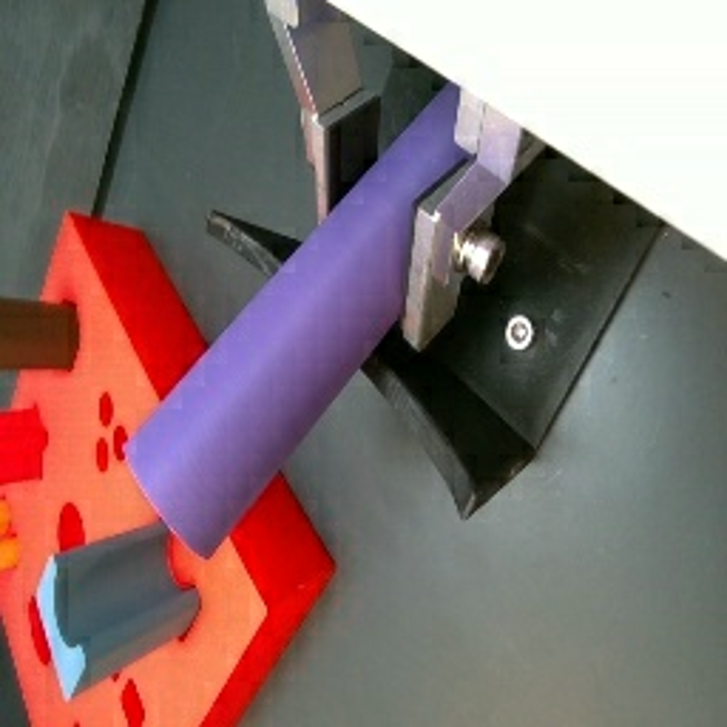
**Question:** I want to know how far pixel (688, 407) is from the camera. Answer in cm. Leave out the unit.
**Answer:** 14.5

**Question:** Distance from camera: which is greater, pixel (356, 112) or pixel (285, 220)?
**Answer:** pixel (285, 220)

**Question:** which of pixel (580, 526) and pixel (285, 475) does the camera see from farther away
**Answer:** pixel (285, 475)

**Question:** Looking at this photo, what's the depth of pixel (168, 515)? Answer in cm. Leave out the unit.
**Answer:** 10.3

